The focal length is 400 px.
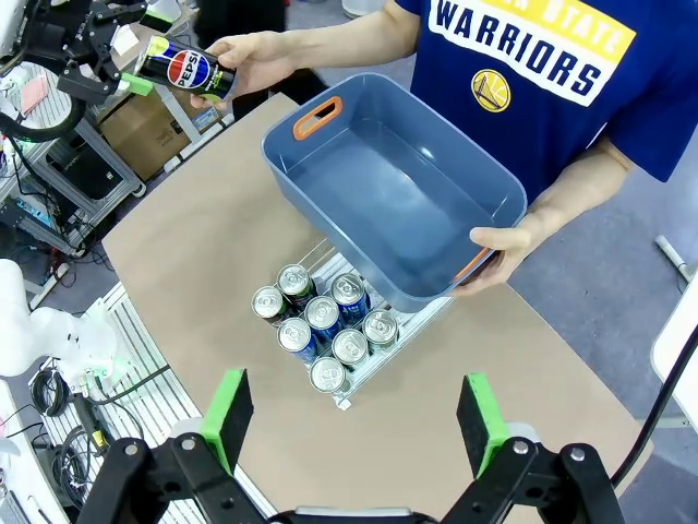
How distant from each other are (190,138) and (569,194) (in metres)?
1.910

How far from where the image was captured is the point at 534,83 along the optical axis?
441 millimetres

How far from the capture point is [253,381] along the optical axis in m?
0.699

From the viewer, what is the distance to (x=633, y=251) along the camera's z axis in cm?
150.7

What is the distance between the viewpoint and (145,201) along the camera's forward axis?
34.19 inches

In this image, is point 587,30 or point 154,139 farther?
point 154,139

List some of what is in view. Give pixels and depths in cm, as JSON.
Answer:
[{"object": "blue-grey tub", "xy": [383, 186], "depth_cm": 52.7}, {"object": "white-based dispenser", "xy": [377, 365], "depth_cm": 68.1}]

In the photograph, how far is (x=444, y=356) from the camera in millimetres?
675

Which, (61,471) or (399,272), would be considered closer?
(399,272)

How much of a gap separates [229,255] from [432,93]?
1.662 feet

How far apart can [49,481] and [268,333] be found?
84.7 centimetres

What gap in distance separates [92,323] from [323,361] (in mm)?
665

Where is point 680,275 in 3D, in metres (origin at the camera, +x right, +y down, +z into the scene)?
(1.625, 0.020, 1.427)

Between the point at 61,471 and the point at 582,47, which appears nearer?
the point at 582,47

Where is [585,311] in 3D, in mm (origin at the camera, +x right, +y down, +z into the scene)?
(1013, 171, 1462)

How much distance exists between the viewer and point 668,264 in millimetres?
1455

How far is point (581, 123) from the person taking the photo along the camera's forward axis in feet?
1.462

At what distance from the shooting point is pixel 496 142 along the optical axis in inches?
22.03
